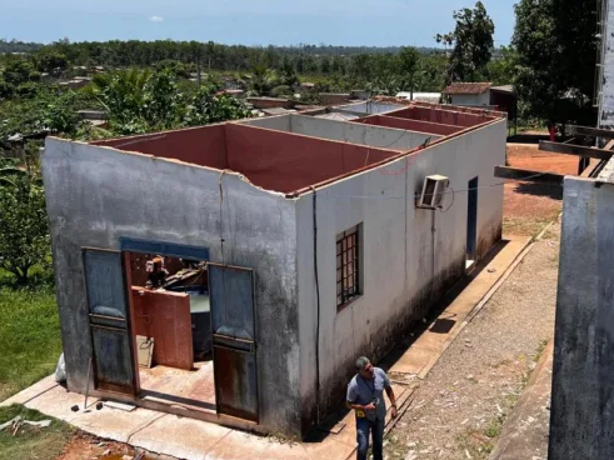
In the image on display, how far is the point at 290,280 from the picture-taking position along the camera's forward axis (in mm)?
8035

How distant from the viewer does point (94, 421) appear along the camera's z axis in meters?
9.16

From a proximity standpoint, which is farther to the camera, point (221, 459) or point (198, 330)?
point (198, 330)

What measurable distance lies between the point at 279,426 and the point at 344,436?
2.66 ft

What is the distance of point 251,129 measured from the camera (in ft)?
41.6

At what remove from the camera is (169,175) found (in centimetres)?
860

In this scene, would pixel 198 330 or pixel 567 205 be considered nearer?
pixel 567 205

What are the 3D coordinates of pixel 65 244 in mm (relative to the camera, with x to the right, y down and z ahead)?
(-3189, 192, 9488)

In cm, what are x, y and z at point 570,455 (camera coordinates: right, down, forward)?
(245, 210, 618)

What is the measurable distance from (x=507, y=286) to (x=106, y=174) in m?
8.56

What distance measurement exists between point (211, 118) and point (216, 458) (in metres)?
15.3

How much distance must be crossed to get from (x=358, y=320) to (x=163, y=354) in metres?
3.10

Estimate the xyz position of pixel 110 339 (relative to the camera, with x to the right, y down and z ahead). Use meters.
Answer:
(-2.60, 1.46, 9.45)

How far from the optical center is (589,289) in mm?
5803

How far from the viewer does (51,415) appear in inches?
370

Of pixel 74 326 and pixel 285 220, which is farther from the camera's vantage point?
pixel 74 326

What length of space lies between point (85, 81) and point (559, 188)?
65867mm

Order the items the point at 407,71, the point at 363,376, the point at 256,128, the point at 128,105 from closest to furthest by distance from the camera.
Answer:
the point at 363,376 → the point at 256,128 → the point at 128,105 → the point at 407,71

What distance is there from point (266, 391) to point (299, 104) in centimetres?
4419

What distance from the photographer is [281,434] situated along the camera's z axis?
851 centimetres

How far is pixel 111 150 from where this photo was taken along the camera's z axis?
29.3 feet

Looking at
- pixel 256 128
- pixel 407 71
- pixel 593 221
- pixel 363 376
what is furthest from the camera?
pixel 407 71

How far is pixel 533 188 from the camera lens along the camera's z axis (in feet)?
80.5
